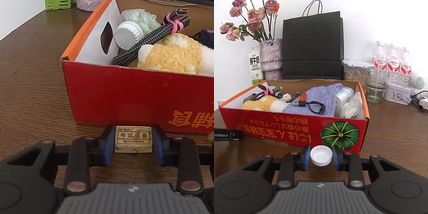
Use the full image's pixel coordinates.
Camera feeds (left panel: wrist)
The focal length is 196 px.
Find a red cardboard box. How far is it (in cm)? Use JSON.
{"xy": [162, 105], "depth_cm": 15.1}
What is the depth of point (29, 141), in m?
0.156
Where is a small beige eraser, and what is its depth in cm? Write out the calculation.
Location: (133, 139)
Endpoints: (133, 125), (133, 153)
Span in the image = 153 - 125 = 28 px
Actual span: about 2.2 cm
Depth = focal length * actual span / span in the image = 196 * 2.2 / 28 = 15.4 cm
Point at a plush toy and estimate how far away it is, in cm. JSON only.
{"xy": [178, 57], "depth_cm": 17.5}
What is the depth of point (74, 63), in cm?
13.3
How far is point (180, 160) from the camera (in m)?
0.079
